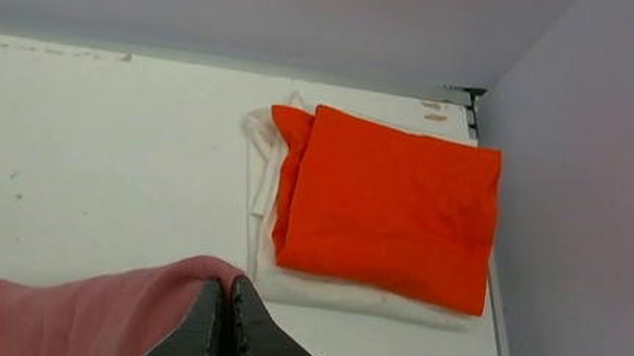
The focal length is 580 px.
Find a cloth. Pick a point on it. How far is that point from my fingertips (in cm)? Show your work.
Where the fingertips would meet: pixel (229, 276), depth ~ 14.9 cm
Cloth: pixel (384, 206), depth ~ 61.7 cm
Forward = object depth - fingertip depth = 61.7 - 14.9 = 46.8 cm
Right of the fingertips ~ 16.2 cm
Down from the fingertips ~ -1.9 cm
Straight-line distance = sqrt(forward**2 + right**2 + down**2) = sqrt(46.8**2 + 16.2**2 + (-1.9)**2) = 49.6 cm
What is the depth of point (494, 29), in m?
0.684
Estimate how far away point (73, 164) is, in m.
0.632
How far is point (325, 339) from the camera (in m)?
0.600
